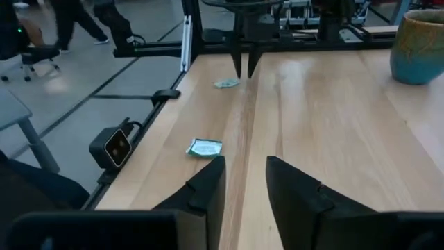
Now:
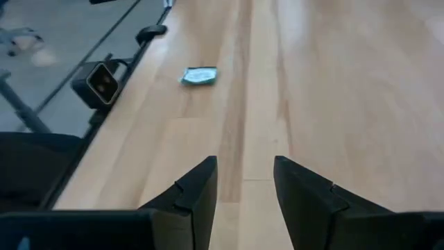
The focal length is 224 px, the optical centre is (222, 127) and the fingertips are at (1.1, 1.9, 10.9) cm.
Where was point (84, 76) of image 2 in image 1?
[103, 141]
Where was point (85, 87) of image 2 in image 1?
[102, 152]
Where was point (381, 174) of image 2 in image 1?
out of view
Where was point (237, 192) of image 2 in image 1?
out of view
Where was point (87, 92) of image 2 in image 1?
[102, 155]
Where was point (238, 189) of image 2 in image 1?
out of view
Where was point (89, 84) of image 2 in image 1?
[106, 149]
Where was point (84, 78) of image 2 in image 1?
[103, 145]
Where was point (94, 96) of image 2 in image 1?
[108, 159]
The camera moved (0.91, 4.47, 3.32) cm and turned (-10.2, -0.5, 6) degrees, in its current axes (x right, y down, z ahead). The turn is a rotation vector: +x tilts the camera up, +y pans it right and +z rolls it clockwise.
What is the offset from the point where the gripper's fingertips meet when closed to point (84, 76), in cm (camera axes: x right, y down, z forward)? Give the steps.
Match in image 1: (103, 141)
Lens distortion: small
Corrected for the turn = (103, 141) rotated by (10.2, 0.5, -6) degrees = (106, 113)
Disparity in y = 113 - 76 = 37 px
Pixels from centre = 113 - 127 = -14 px
Depth = (focal length * move down - pixels from centre * move ahead) / disparity = (224 * 4.47 - (-14) * 3.32) / 37 = (1001.28 - (-46.48)) / 37 = 1047.76 / 37 = 28.3 cm
Right of the camera: about -17.6 cm
Down from the camera: about -6.6 cm
Offset = (right, down, depth) - fingertips = (-17.6, -6.6, 28.3) - (1.1, 1.9, 10.9) = (-18.7, -8.5, 17.4) cm
Would closing now pinch that exact spot? no
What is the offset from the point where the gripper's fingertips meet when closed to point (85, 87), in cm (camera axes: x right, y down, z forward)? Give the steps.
Match in image 1: (102, 152)
Lens distortion: small
Corrected for the turn = (102, 152) rotated by (10.2, 0.5, -6) degrees = (107, 124)
Disparity in y = 124 - 87 = 37 px
Pixels from centre = 124 - 127 = -3 px
Depth = (focal length * move down - pixels from centre * move ahead) / disparity = (224 * 4.47 - (-3) * 3.32) / 37 = (1001.28 - (-9.96)) / 37 = 1011.24 / 37 = 27.3 cm
Right of the camera: about -16.9 cm
Down from the camera: about -4.9 cm
Offset = (right, down, depth) - fingertips = (-16.9, -4.9, 27.3) - (1.1, 1.9, 10.9) = (-18.0, -6.8, 16.4) cm
Would closing now pinch that exact spot? no
